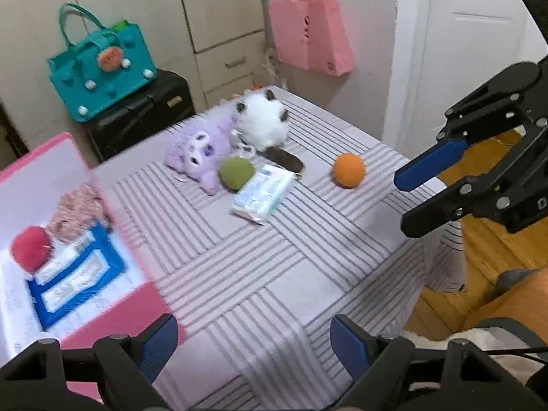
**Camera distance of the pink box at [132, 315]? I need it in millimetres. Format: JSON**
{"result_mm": 223}

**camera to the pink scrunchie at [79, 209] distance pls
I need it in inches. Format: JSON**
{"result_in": 14.7}

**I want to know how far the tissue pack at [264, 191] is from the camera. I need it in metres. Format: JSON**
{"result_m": 0.380}

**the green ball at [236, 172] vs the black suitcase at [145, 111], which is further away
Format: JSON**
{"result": "black suitcase"}

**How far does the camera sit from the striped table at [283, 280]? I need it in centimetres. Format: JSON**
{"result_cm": 33.2}

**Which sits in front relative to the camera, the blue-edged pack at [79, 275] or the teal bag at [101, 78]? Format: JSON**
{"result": "blue-edged pack"}

